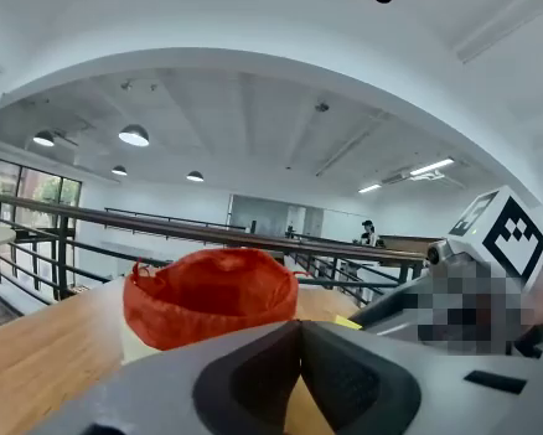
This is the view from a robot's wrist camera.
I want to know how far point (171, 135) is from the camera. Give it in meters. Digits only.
5.20
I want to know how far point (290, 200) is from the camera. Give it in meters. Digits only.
6.63
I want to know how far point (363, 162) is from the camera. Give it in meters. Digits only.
4.99
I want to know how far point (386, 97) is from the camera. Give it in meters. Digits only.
1.12
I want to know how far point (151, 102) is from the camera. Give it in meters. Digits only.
3.59
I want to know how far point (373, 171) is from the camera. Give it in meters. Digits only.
5.31
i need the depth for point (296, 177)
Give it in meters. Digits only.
6.65
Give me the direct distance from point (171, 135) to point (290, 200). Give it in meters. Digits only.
4.39
